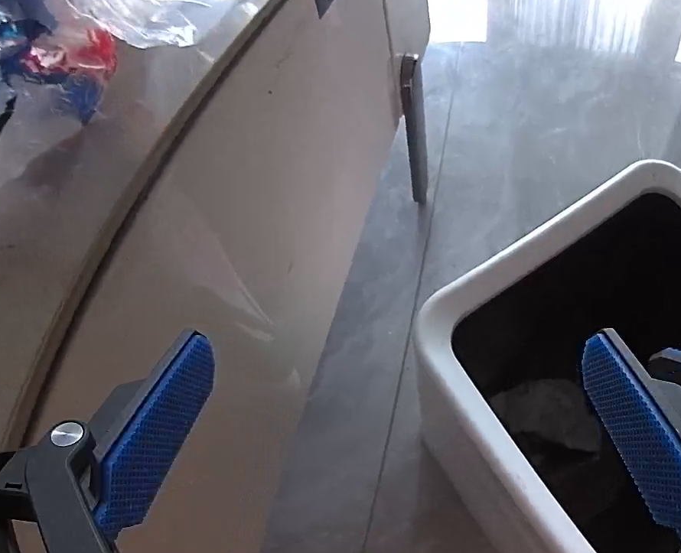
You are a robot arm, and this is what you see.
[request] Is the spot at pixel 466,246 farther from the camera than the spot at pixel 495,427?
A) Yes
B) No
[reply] A)
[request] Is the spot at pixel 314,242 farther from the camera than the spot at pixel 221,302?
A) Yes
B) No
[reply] A)
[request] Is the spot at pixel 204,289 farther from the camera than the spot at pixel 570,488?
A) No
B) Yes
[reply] A)
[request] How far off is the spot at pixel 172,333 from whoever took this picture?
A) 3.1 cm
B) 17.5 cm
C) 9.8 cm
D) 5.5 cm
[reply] B)
